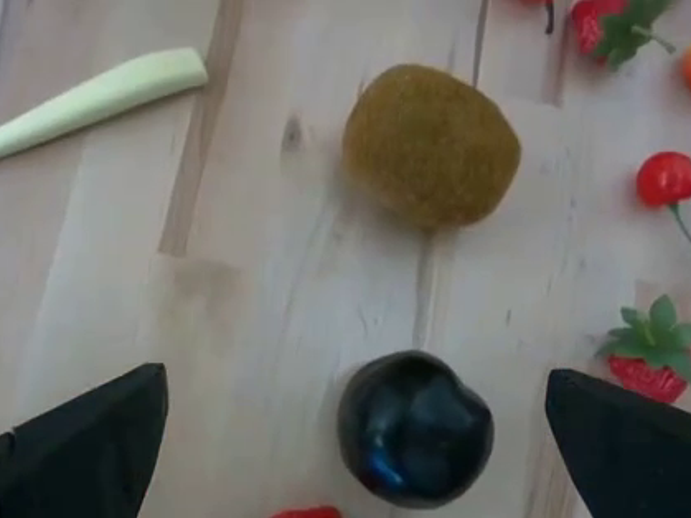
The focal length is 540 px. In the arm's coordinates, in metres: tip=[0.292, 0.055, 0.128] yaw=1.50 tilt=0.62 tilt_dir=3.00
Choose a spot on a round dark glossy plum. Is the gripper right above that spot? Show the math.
Round dark glossy plum: pixel (414, 429)
Spot straight below the gripper: (322, 416)
Gap right in the image ≈ 0.028 m
Gap up in the image ≈ -0.006 m
Image right, in the arm's axes = (cos(yaw), sin(yaw)) = (cos(1.50), sin(1.50)) = (0.071, 0.997)
Image up, in the arm's axes = (-sin(yaw), cos(yaw)) = (-0.997, 0.071)
Move = gap right × image right + gap up × image up = 0.028 × (0.071, 0.997) + (-0.006) × (-0.997, 0.071) = (0.008, 0.027) m
Target = tip + move = (0.292, 0.055) + (0.008, 0.027) = (0.300, 0.082) m
Length of the move = √(0.008² + 0.027²) = 0.028 m
Lined up (within 0.02 m)? 0.028 ≥ 0.02, so no
